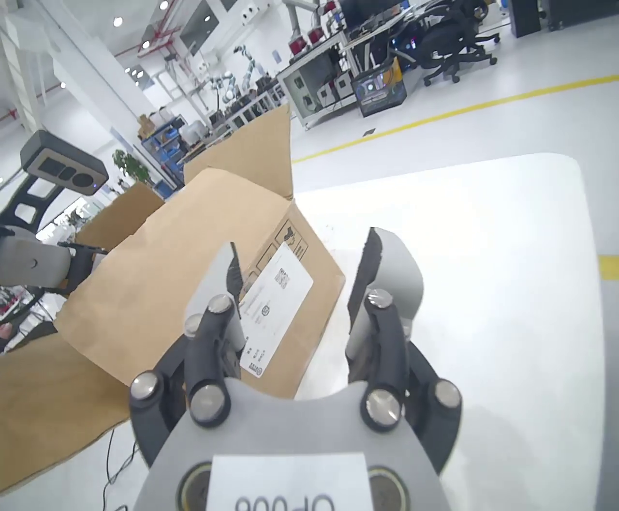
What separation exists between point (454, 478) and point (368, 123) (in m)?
2.916

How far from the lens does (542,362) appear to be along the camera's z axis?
17.7cm

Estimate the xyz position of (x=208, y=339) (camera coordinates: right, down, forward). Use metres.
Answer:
(-0.028, 0.028, 0.072)

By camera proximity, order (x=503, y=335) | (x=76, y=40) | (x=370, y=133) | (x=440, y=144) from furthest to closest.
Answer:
(x=76, y=40) > (x=370, y=133) > (x=440, y=144) > (x=503, y=335)

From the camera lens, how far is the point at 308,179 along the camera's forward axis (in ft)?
7.678

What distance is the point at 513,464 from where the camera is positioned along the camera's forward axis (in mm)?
148

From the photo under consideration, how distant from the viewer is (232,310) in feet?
0.284

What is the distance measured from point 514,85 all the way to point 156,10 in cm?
803.5

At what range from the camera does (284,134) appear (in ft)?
0.946

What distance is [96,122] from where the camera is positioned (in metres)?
5.898

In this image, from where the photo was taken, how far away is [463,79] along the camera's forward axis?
6.738ft

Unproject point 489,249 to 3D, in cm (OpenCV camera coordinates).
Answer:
(23.1, 0.0, 26.9)

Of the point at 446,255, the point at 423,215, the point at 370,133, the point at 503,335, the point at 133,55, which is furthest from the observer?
the point at 133,55

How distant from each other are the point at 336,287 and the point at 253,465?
0.301 meters

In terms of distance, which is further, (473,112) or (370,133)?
(370,133)

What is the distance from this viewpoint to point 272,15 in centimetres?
487.7

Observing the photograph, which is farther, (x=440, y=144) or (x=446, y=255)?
(x=440, y=144)

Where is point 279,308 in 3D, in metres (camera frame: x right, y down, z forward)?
(-0.023, 0.067, 0.261)

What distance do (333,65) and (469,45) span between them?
1.837m

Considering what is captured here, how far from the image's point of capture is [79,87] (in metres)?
4.961

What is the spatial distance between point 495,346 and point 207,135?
6.221m

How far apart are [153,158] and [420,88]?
20.439 feet

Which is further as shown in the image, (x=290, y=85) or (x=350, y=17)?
(x=290, y=85)
